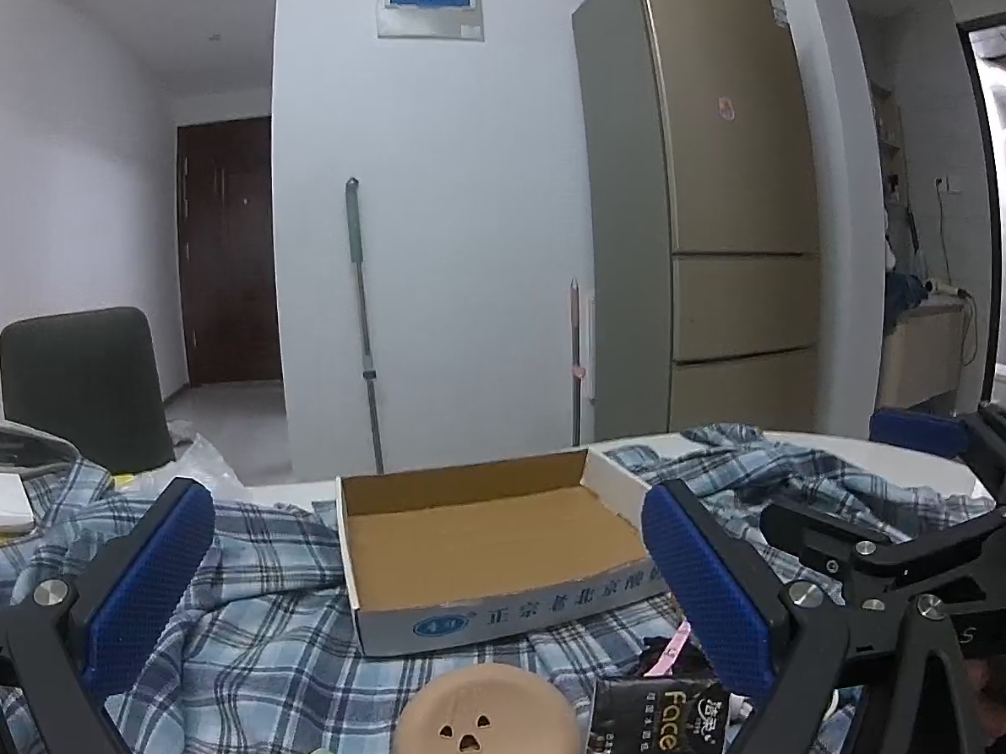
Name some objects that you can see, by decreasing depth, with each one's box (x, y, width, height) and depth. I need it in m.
- brown wooden door: [177, 117, 104, 268], 3.925 m
- clear plastic package: [117, 434, 132, 67], 0.471 m
- open cardboard box: [337, 450, 329, 206], 0.366 m

